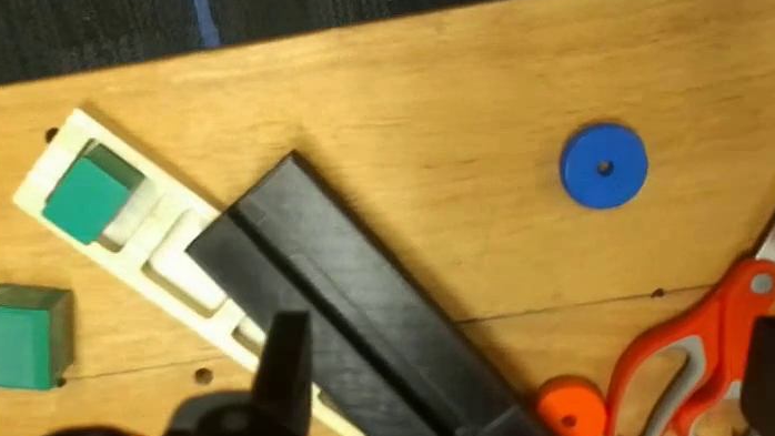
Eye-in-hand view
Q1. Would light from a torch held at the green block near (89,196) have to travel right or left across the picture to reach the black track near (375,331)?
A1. right

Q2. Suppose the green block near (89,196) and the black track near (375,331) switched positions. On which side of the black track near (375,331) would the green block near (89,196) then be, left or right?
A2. right

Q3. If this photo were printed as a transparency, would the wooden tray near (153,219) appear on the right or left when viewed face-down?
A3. right

